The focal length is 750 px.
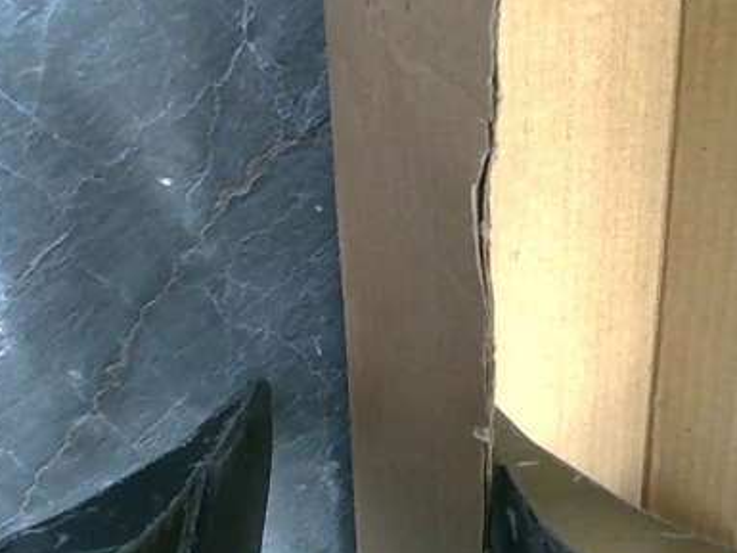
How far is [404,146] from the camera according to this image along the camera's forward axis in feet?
0.328

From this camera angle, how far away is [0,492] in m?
0.137

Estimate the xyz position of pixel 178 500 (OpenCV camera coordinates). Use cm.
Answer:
(-2.2, 2.6, 8.6)

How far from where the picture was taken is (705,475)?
16.7 centimetres

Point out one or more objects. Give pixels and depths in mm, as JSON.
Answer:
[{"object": "upright side wall", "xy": [412, 339], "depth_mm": 109}]

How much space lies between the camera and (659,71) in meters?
0.158

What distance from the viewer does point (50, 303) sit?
132 mm

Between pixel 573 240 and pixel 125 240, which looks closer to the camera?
pixel 125 240

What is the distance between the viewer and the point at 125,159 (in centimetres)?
13.1

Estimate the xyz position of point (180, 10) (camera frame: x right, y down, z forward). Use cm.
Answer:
(-3.2, -4.5, 12.8)

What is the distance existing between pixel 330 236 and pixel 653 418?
91mm

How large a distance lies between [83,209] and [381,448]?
0.067 m

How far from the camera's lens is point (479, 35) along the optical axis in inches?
3.23

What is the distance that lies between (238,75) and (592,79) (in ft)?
0.230

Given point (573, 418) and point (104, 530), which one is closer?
point (104, 530)

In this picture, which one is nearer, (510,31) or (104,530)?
(104,530)

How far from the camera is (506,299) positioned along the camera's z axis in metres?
0.157

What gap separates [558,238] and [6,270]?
0.106 meters
